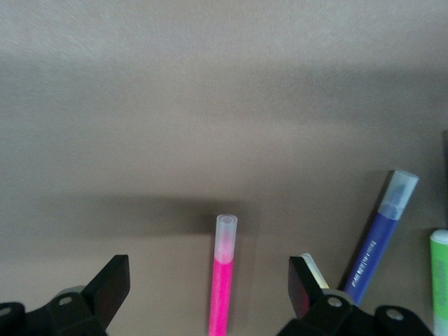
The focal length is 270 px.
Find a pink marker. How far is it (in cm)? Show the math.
Position in the image: (226, 222)
Endpoints: (213, 274), (231, 276)
Size in pixels = √((231 - 213)² + (276 - 274)²) = 18 px
Real size ≈ 1.5 cm
Depth = focal length · real size / size in pixels = 270 · 1.5 / 18 = 22.5 cm
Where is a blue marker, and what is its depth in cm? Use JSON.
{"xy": [403, 181], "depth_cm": 20.0}
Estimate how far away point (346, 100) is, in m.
0.180
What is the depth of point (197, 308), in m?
0.241
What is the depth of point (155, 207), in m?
0.201
